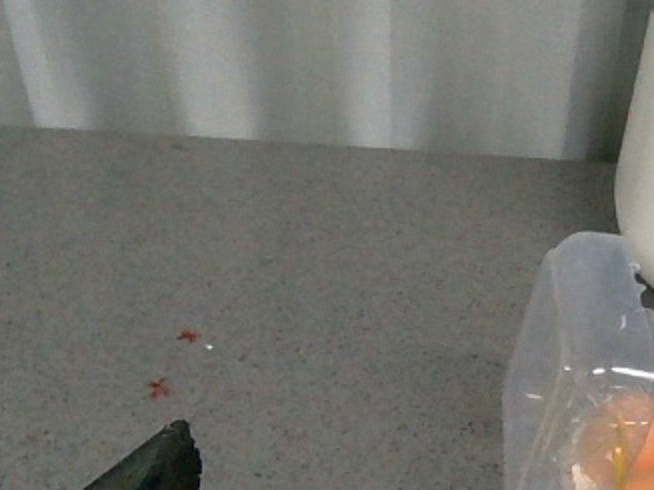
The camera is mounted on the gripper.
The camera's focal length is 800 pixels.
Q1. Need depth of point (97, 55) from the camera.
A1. 729 mm or so.

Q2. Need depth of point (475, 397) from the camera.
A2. 418 mm or so.

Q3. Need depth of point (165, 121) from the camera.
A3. 752 mm or so.

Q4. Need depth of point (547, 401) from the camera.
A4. 252 mm or so.

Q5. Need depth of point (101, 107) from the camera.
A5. 752 mm or so.

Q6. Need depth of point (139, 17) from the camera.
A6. 705 mm or so.

